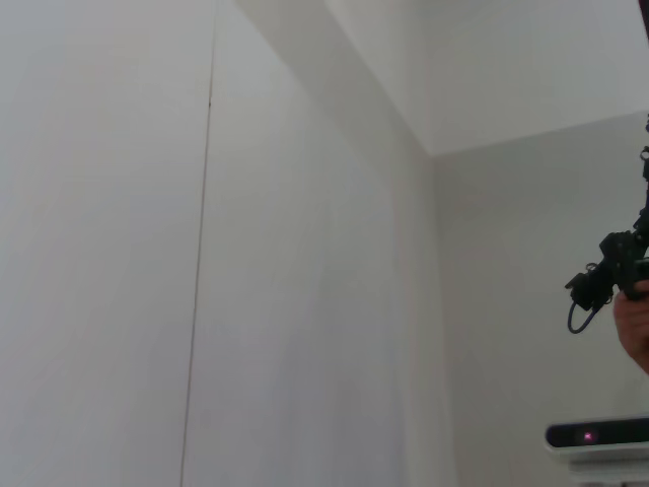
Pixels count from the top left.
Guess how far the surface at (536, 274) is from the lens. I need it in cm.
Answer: It's about 166.1 centimeters away.
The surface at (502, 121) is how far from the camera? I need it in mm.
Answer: 1856 millimeters or so.
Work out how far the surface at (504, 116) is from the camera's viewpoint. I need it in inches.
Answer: The depth is 73.2 inches.
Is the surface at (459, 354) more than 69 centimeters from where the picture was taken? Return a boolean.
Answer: true
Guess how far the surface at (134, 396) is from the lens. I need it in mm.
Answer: 634 millimeters, roughly.
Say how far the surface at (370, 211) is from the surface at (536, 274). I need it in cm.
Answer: That's roughly 58.7 centimeters.
